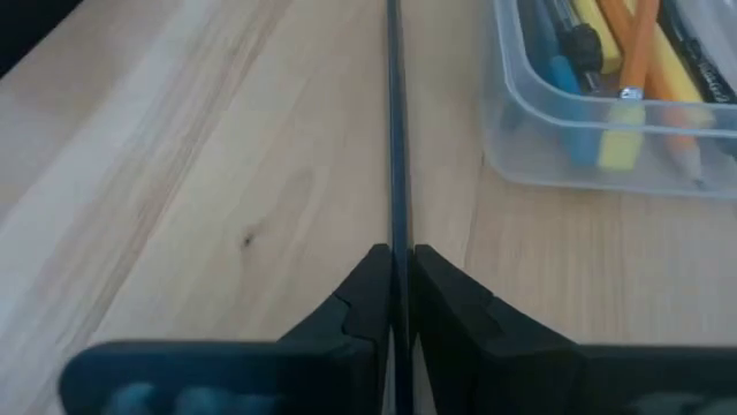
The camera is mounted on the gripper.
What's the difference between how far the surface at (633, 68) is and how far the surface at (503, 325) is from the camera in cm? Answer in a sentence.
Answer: In this image, the surface at (633, 68) is behind the surface at (503, 325) by roughly 6.7 centimetres.
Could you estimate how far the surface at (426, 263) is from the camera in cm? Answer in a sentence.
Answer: Seen from the camera, the surface at (426, 263) lies at a depth of 9.3 centimetres.
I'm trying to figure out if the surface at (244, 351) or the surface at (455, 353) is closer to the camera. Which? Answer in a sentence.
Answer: From the camera's viewpoint, the closer of the surface at (244, 351) and the surface at (455, 353) is the surface at (244, 351).
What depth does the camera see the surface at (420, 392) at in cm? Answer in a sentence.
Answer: The camera sees the surface at (420, 392) at a depth of 9.7 centimetres.
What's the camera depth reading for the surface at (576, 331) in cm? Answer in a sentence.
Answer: The surface at (576, 331) lies at roughly 11.1 centimetres from the camera.
